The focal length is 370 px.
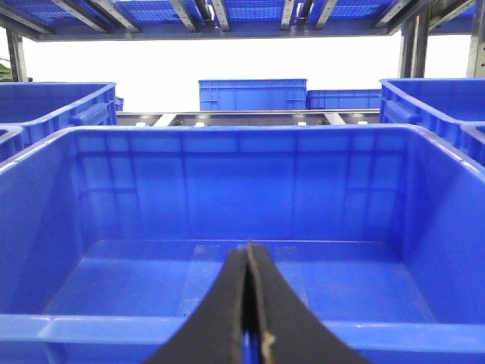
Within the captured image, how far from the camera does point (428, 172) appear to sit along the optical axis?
399 mm

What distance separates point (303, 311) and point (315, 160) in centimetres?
39.0

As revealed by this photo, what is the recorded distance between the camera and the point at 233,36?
6.684 feet

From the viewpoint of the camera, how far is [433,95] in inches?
29.69

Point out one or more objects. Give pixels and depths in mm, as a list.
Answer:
- blue box [243,136]: 448 mm

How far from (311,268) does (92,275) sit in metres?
0.27

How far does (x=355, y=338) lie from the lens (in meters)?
0.17

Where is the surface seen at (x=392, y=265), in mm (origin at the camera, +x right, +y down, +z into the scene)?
(186, 113, 459)

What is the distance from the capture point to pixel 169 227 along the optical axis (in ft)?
1.66

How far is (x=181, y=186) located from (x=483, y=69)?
3.219 ft

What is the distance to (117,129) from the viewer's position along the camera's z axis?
0.46m

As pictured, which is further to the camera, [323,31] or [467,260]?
[323,31]

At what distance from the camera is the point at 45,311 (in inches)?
15.49

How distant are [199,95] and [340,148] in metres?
1.12

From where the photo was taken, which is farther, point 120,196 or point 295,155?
point 120,196

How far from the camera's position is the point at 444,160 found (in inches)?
14.50

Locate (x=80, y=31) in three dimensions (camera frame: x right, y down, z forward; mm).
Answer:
(-859, -768, 2028)

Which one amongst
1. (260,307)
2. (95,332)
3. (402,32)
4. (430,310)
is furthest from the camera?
(402,32)
